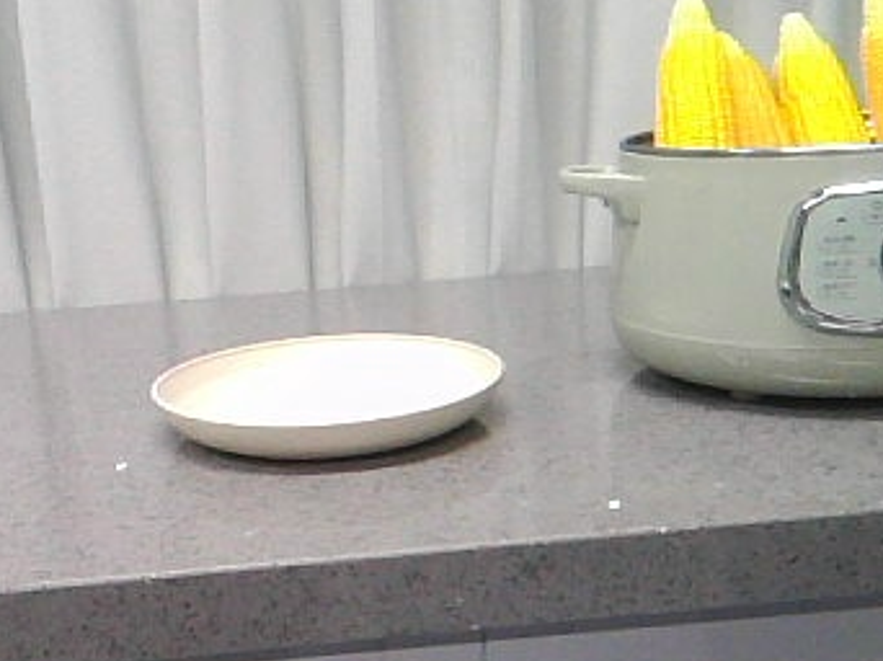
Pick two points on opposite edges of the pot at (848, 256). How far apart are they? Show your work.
True span ≈ 12.5 cm
Edges: (841, 144), (859, 397)
Span in the image = √((859 - 841)² + (397 - 144)²) = 254 px
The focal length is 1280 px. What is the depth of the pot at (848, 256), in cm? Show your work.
Distance from the camera = focal length × true span / span in the image = 1280 × 12.5 / 254 = 63.0 cm
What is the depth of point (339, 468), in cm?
63.7
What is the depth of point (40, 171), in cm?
108.1
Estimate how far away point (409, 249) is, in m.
1.134
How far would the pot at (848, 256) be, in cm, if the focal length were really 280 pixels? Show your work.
Distance from the camera = focal length × true span / span in the image = 280 × 12.5 / 254 = 13.8 cm
